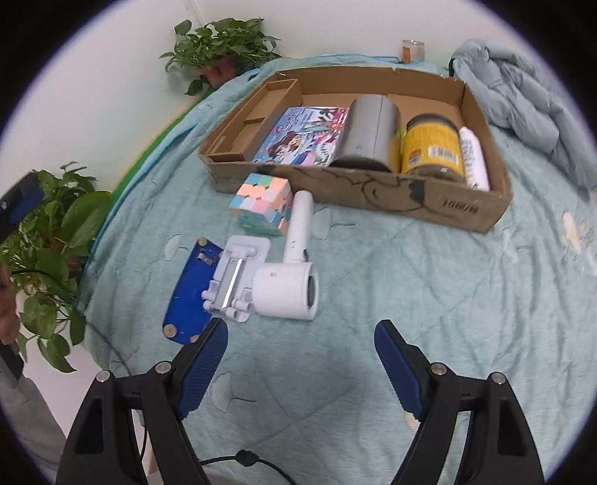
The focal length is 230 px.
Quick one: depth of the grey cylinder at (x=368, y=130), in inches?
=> 9.0 in
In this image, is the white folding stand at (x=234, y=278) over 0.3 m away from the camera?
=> nope
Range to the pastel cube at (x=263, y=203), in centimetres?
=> 24.6 cm
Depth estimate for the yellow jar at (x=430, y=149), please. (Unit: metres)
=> 0.195 m
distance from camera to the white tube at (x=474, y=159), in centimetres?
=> 21.8 cm
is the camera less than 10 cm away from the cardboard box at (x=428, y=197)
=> nope
